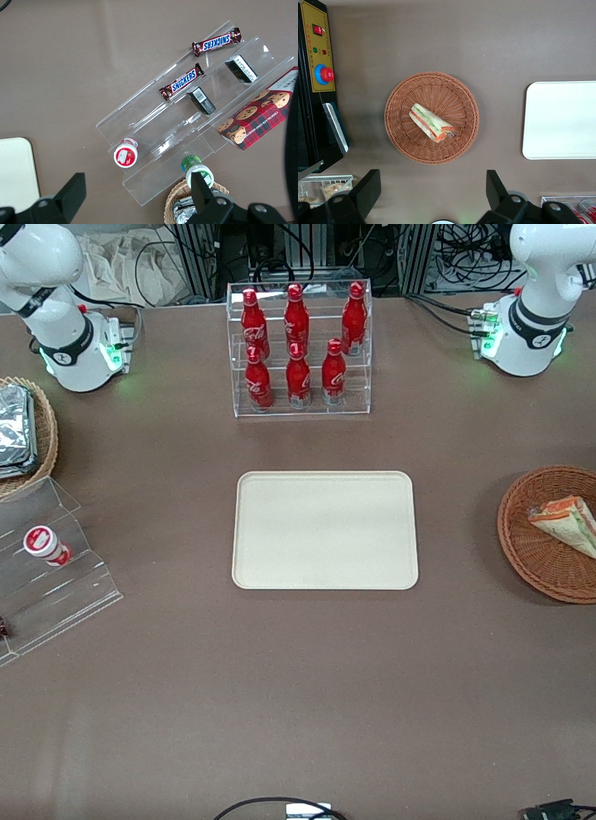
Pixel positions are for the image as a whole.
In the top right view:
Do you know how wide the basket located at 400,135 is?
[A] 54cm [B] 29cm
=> B
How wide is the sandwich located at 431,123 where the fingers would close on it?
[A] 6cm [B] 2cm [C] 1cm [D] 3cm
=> A
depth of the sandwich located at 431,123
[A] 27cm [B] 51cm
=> B
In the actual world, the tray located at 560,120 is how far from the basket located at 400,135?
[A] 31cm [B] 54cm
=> B
